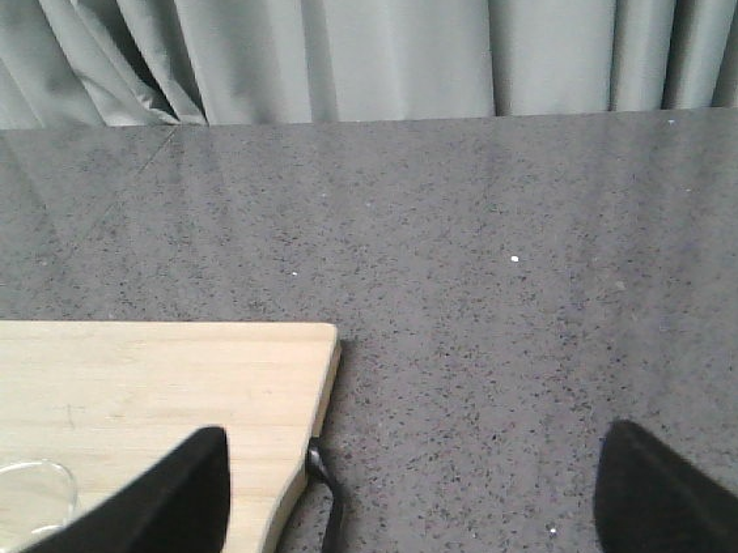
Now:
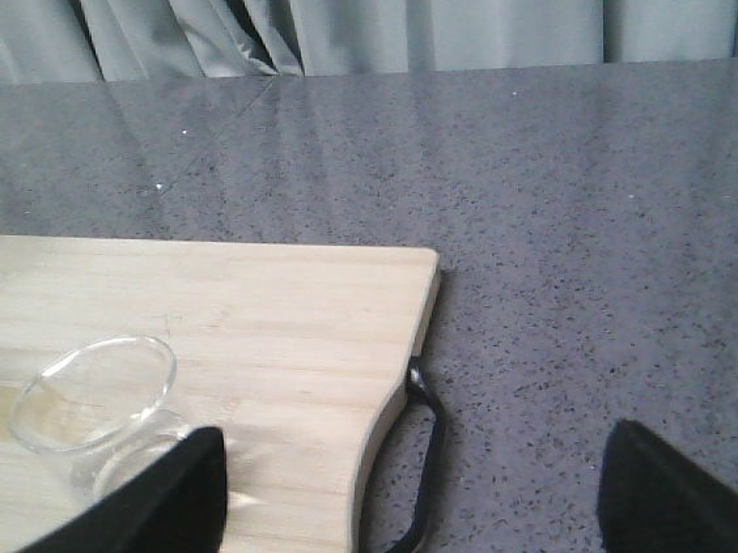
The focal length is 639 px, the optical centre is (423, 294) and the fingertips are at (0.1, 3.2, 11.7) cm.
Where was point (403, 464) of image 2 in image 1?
[304, 546]
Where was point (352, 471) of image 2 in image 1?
out of view
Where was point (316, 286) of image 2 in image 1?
[219, 368]
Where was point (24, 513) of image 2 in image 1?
out of view
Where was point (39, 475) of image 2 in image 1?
out of view
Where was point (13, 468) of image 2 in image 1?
out of view
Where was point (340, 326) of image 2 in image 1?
[242, 410]
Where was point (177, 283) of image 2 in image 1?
[79, 369]
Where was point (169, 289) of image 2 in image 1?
[71, 376]
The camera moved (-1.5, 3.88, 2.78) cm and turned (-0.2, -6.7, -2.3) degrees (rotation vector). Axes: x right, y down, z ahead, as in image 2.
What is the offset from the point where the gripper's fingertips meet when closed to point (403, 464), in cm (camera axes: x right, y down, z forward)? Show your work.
Same point in image 1: (304, 546)
Lens distortion: small
Without the rotation = (304, 546) rotated by (0.2, 6.7, 2.3) degrees = (370, 536)
Disparity in y = 536 - 464 = 72 px
Pixels from centre = 536 - 294 = 242 px
Depth = (focal length × move down - pixels from centre × move ahead) / disparity = (639 × 3.88 - 242 × 2.78) / 72 = (2479.32 - 672.76) / 72 = 1806.56 / 72 = 25.1 cm
Right of the camera = (x - centre x) × depth / focal length = (403 - 423) × 25.1 / 639 = -0.8 cm
Down from the camera = (y - centre y) × depth / focal length = (464 - 294) × 25.1 / 639 = 6.7 cm
Offset = (right, down, depth) - fingertips = (-0.8, 6.7, 25.1) - (0.1, 3.2, 11.7) = (-0.9, 3.5, 13.4) cm
Between the fingers? no
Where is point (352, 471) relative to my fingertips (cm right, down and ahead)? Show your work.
Same point in image 1: out of view, so can't triangulate
Depth ≈ 23.6 cm
Right of the camera = (x - centre x) × depth / focal length = (352 - 423) × 23.6 / 639 = -2.6 cm
Down from the camera = (y - centre y) × depth / focal length = (471 - 294) × 23.6 / 639 = 6.5 cm
Offset = (right, down, depth) - fingertips = (-2.6, 6.5, 23.6) - (0.1, 3.2, 11.7) = (-2.7, 3.3, 11.9) cm
Between the fingers? no
